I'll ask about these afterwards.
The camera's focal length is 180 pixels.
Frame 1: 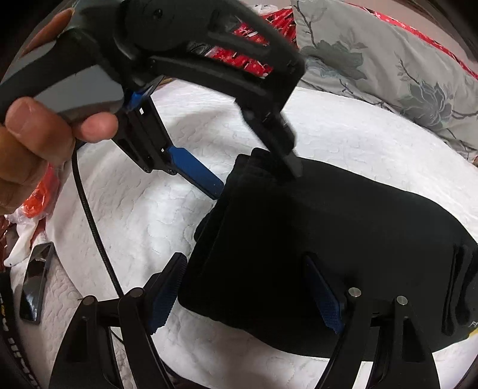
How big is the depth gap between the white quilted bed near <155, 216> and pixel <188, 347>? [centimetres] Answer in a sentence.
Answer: Along the viewing axis, the white quilted bed near <155, 216> lies beyond pixel <188, 347> by 5.4 centimetres.
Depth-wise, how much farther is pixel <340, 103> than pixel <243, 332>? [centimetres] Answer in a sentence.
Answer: The difference in camera distance, pixel <340, 103> minus pixel <243, 332>, is 17.6 centimetres.
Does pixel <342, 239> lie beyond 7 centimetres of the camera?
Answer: Yep.
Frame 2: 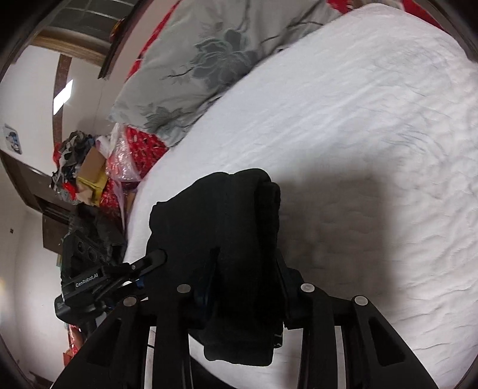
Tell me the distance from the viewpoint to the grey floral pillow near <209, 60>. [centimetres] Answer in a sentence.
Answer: Relative to the camera, the grey floral pillow near <209, 60> sits at a depth of 30.2 centimetres.
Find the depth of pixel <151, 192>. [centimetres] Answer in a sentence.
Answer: From where the picture was taken, pixel <151, 192> is about 53.0 centimetres away.
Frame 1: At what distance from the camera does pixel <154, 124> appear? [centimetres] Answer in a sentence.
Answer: The distance from the camera to pixel <154, 124> is 10.4 centimetres.
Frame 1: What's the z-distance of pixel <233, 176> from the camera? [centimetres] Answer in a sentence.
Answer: The picture puts pixel <233, 176> at a depth of 15.0 centimetres.
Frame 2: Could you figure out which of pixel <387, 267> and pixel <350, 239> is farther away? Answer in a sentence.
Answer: Out of pixel <387, 267> and pixel <350, 239>, the one further from the camera is pixel <350, 239>.
